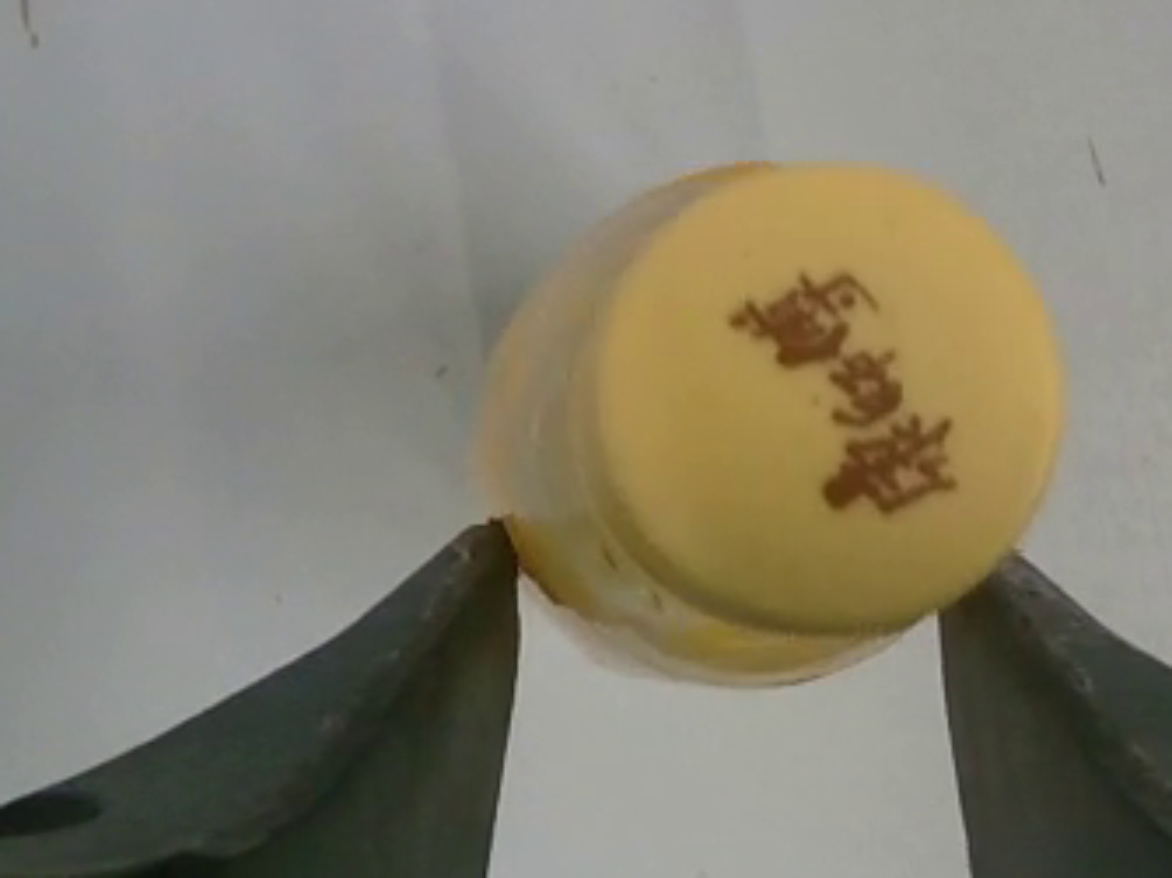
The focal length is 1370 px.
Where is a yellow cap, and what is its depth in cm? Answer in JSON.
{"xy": [823, 365], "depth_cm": 9.7}
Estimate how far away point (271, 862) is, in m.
0.07
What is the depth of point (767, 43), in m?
0.31
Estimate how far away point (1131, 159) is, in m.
0.31
